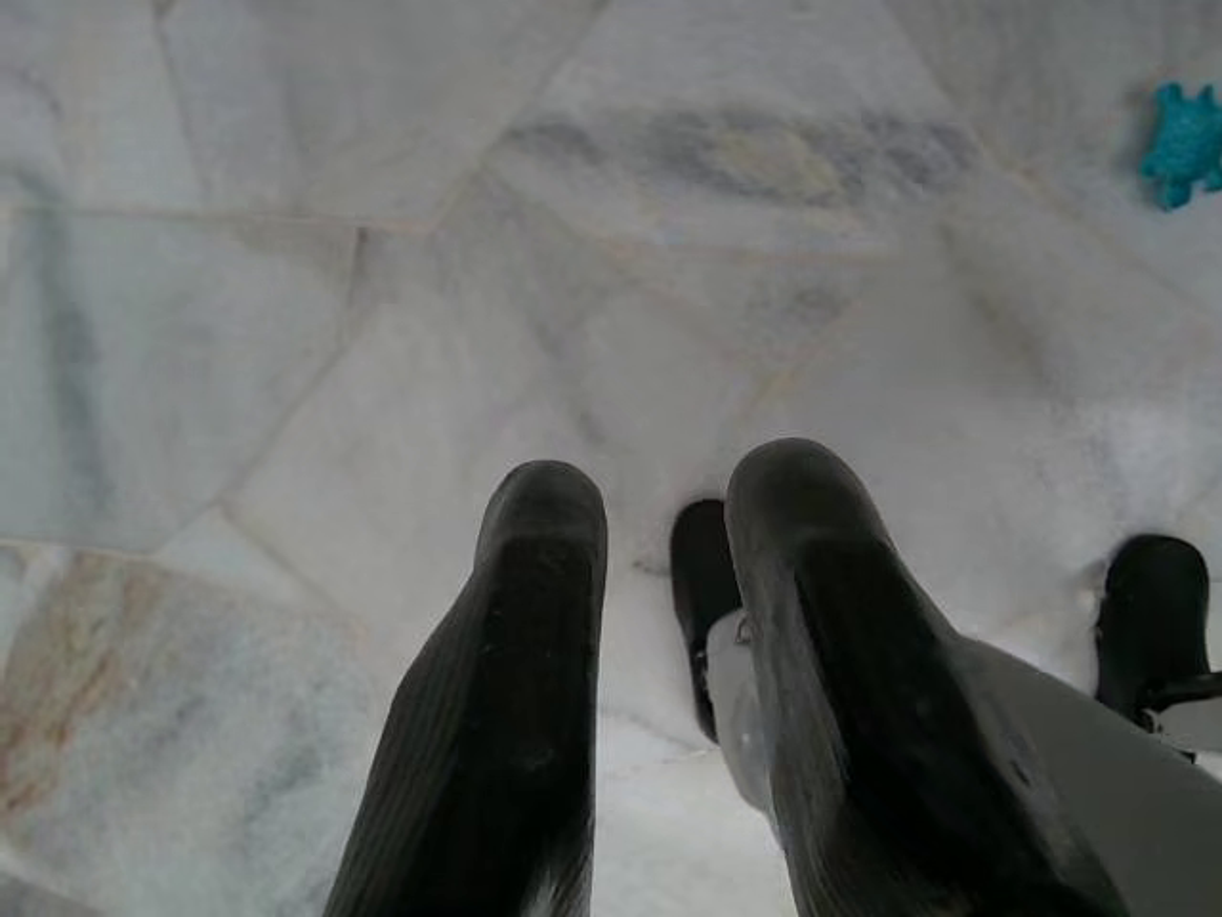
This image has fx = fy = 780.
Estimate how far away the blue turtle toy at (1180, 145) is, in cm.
57.0
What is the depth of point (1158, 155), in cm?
58.3
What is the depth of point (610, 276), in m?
0.639
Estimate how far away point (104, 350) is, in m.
0.688
